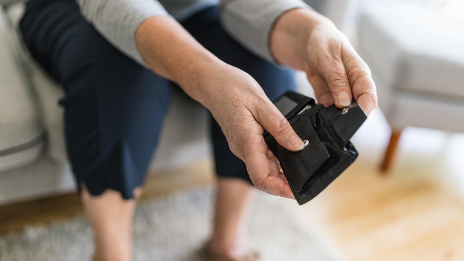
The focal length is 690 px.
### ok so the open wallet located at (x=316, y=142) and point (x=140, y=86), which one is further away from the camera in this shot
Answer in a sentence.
Between the open wallet located at (x=316, y=142) and point (x=140, y=86), the more distant from the lens is point (x=140, y=86).

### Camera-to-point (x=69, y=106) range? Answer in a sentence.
The depth at point (x=69, y=106) is 84.7 centimetres.

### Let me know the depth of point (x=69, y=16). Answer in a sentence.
From where the picture was taken, point (x=69, y=16) is about 91.4 centimetres away.

